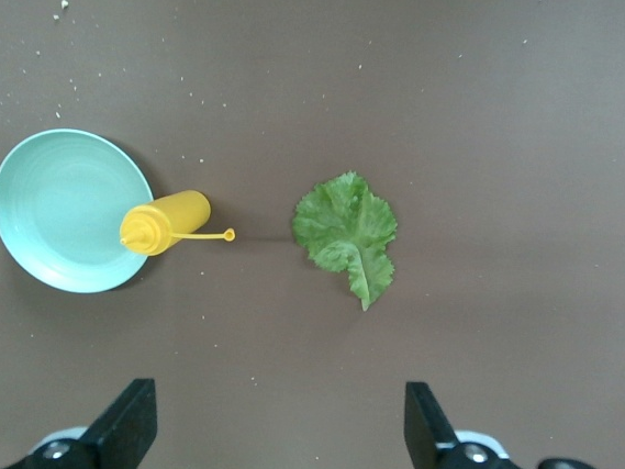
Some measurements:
The distance from the fingertips to the green lettuce leaf is 36.3 centimetres.
Per the wrist feed, pointing the jaws at the yellow squeeze bottle needs a move up.
Seen from the camera, the yellow squeeze bottle lies at a depth of 37.6 centimetres.
